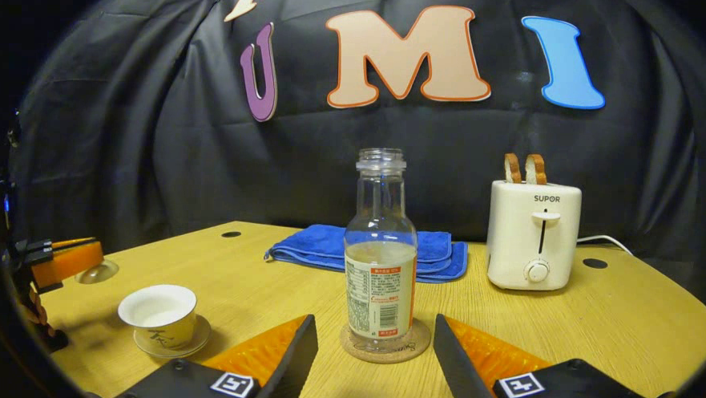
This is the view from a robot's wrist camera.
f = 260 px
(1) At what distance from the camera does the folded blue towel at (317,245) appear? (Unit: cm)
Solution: 50 centimeters
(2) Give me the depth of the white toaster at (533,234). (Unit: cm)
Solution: 27 centimeters
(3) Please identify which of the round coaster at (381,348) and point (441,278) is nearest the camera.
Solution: The round coaster at (381,348)
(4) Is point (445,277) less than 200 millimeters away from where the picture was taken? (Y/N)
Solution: N
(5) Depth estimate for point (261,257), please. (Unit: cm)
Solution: 49 centimeters
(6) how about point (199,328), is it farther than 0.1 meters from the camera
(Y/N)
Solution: Y
